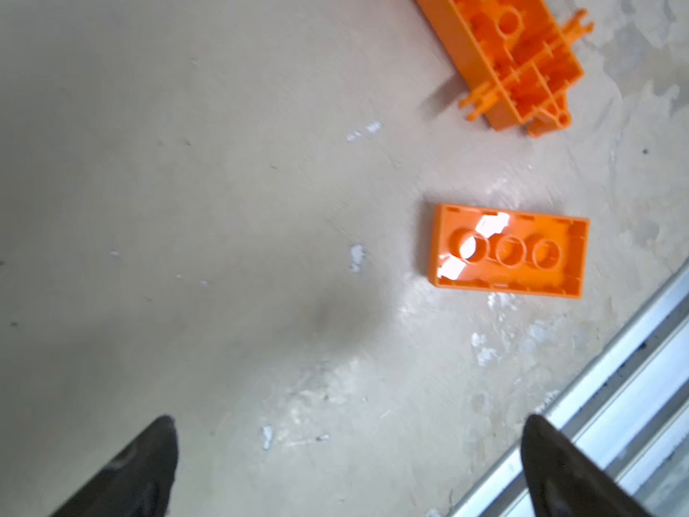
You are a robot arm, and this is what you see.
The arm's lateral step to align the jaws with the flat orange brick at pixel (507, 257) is 0.069 metres right.
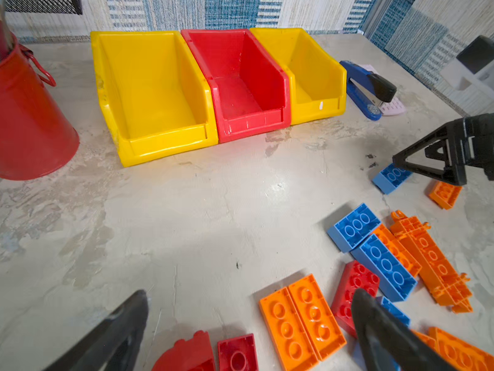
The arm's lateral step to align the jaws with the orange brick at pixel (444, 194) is 0.321 metres right.
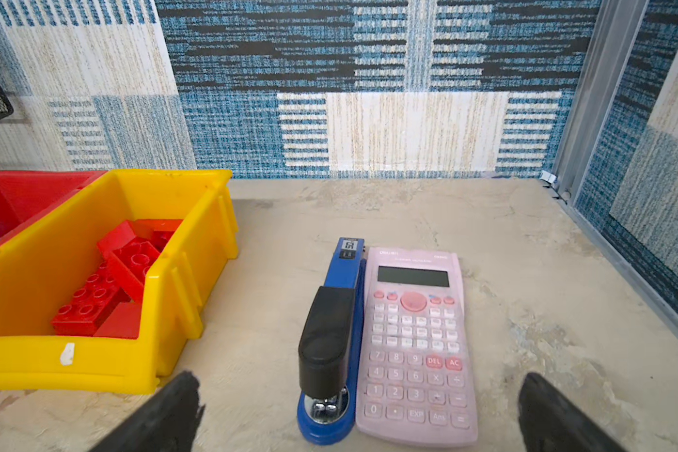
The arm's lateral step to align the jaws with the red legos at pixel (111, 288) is 0.202 metres left.
